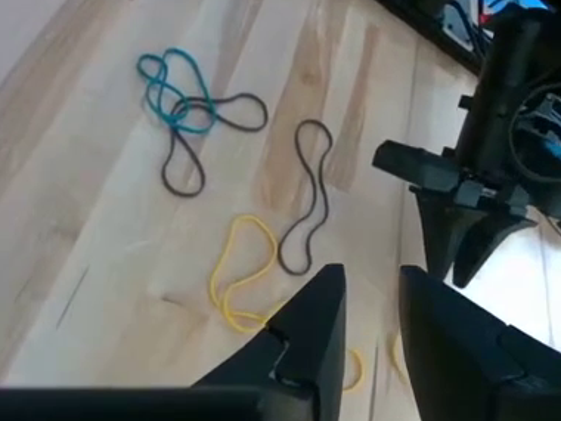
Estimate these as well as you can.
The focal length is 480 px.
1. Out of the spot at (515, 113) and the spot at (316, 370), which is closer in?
spot at (316, 370)
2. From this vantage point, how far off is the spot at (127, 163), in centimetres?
32.4
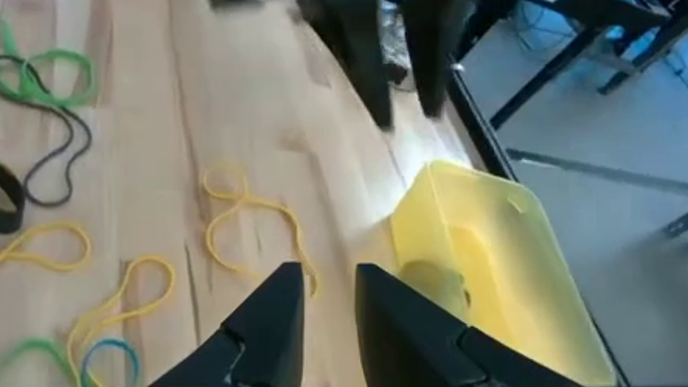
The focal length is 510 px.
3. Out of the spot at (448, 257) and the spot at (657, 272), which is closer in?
spot at (448, 257)
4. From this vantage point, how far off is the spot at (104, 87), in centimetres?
37.7
